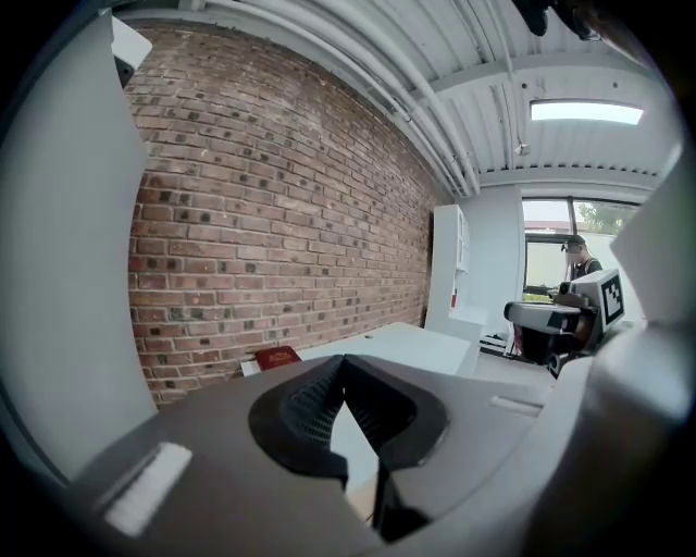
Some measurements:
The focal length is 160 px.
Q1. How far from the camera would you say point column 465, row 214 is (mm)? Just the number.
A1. 2394

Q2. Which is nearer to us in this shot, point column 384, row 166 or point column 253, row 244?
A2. point column 253, row 244

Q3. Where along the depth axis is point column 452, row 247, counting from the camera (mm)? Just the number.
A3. 1488

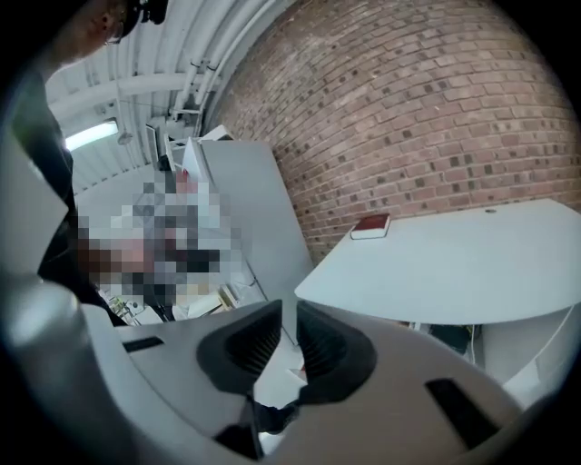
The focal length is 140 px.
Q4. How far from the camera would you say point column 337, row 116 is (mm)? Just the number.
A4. 601

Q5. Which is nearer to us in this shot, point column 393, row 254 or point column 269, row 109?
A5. point column 393, row 254

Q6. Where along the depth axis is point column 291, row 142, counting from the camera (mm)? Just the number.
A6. 849

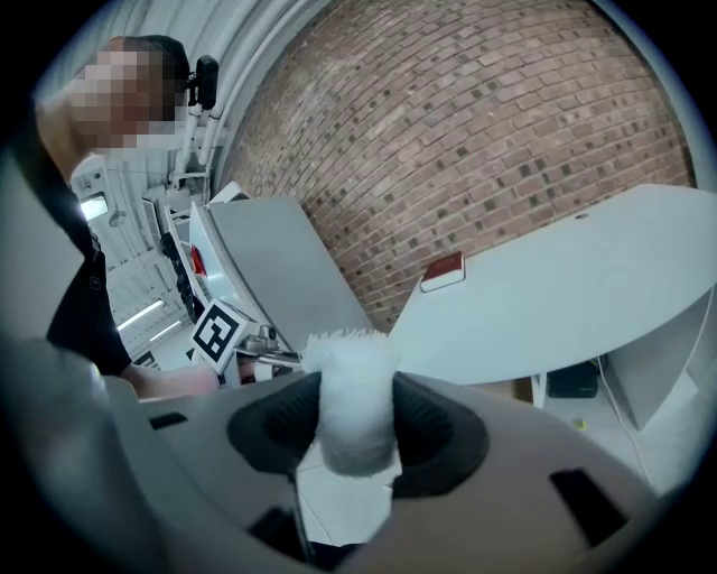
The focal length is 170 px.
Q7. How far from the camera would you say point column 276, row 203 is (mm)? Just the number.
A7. 767

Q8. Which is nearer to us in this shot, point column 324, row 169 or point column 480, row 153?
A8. point column 480, row 153

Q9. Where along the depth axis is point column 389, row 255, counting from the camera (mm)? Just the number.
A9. 847

